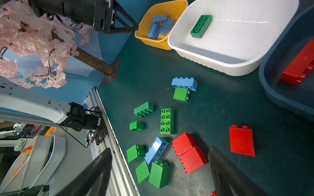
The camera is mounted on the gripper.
Give the end-effector-frame move to the dark tub at (275, 97), all three parts. In m, please. Answer: right: 0.167, up: 0.010, forward: 0.070
